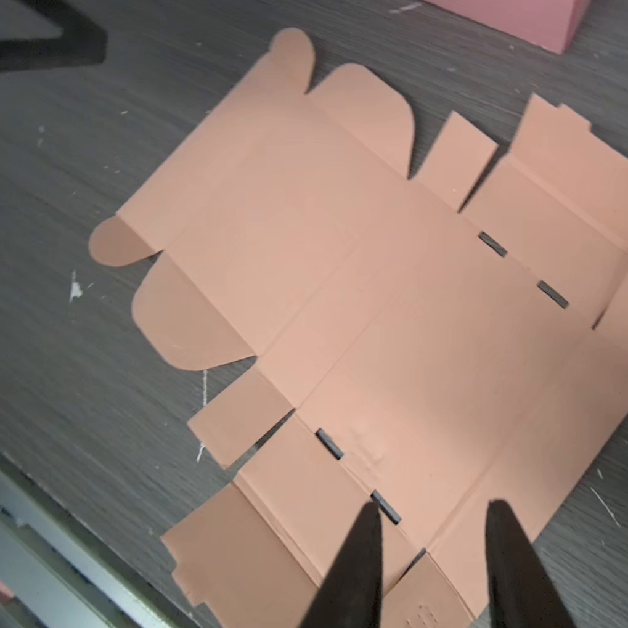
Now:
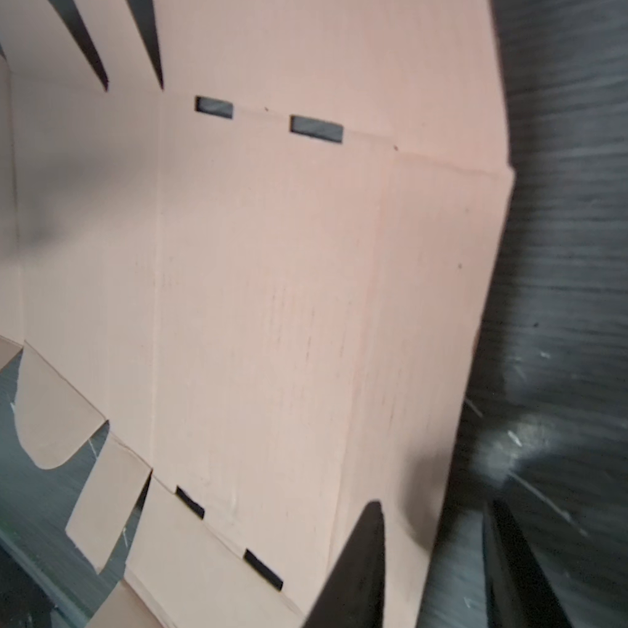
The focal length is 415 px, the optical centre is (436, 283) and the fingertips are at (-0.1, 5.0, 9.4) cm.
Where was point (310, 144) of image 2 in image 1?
[546, 298]
